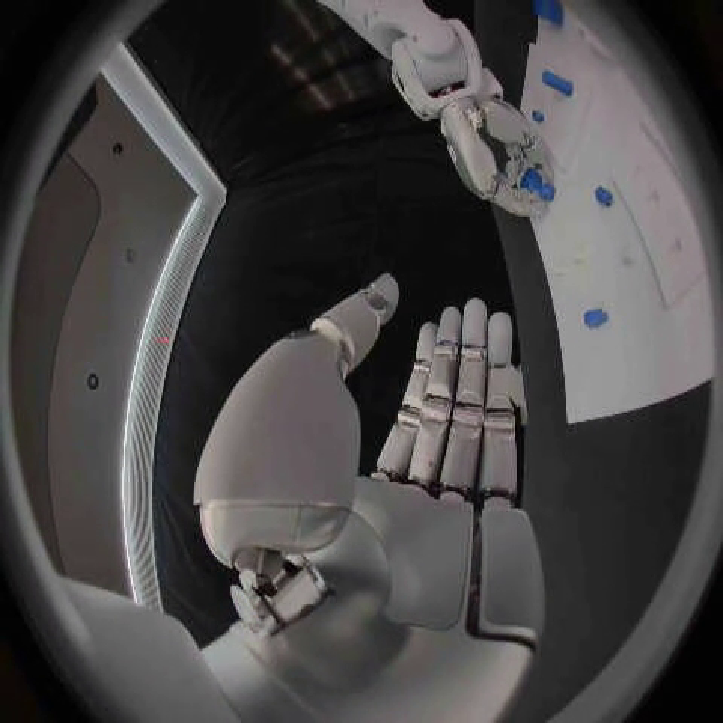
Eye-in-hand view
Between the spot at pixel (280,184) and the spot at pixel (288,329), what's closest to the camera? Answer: The spot at pixel (280,184) and the spot at pixel (288,329) differ in depth, and the closer of them is the spot at pixel (288,329).
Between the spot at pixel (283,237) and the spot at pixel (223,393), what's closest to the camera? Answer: The spot at pixel (283,237) and the spot at pixel (223,393) differ in depth, and the closer of them is the spot at pixel (223,393).
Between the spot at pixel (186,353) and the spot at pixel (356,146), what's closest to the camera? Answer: The spot at pixel (186,353) and the spot at pixel (356,146) differ in depth, and the closer of them is the spot at pixel (186,353).
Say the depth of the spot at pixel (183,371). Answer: From where the picture was taken, the spot at pixel (183,371) is about 888 millimeters away.
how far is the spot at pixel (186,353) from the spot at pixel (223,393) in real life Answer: The spot at pixel (186,353) lies at a distance from the spot at pixel (223,393) of about 449 millimeters.
